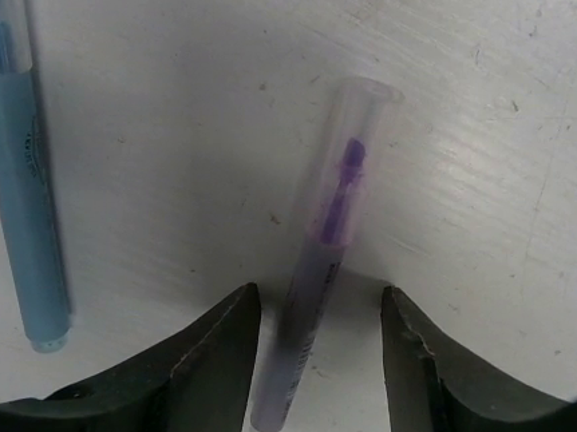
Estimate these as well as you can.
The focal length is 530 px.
[INFO] straight-line distance the surface at <257, 10> to the surface at <471, 380> (centimetres): 8
[INFO] front-most of the surface at <514, 183>, the surface at <408, 397>: surface at <408, 397>
[INFO] nearer item, the surface at <414, 285> vs the surface at <257, 10>: surface at <257, 10>
[INFO] camera-nearest of the surface at <178, 146> and the surface at <471, 380>: surface at <471, 380>
[INFO] camera range to the surface at <55, 166> (centimetres): 13
